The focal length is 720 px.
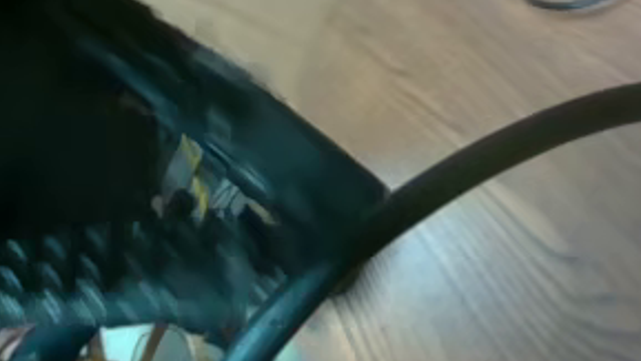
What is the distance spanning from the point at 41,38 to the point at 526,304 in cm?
43.1

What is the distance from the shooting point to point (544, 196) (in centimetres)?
51.0

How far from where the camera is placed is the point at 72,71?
0.111 m

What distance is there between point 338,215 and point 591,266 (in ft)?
1.325

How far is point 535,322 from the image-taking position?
481 mm

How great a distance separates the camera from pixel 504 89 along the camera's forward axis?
0.572 m

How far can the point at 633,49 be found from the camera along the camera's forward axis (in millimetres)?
491

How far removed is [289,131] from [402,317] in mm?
502

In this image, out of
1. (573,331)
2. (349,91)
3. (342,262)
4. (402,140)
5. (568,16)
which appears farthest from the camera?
(349,91)

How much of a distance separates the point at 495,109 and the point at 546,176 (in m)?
0.080

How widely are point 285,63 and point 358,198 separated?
2.581 ft

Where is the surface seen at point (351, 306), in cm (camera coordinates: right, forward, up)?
(2.5, 63.9, -11.0)

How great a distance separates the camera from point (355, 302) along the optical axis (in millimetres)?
639

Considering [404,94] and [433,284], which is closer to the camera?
[433,284]

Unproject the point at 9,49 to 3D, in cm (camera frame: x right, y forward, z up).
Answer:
(-5.0, 11.0, 2.1)

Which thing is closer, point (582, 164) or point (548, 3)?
point (582, 164)

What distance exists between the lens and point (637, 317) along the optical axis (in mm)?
429

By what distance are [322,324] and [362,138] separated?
0.590ft

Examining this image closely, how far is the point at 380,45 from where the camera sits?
0.734 meters

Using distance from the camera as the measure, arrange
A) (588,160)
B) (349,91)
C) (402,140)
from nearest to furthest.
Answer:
(588,160) → (402,140) → (349,91)

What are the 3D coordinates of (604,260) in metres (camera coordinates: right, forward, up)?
(0.161, 0.457, -0.048)

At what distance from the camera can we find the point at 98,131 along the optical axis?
0.366ft
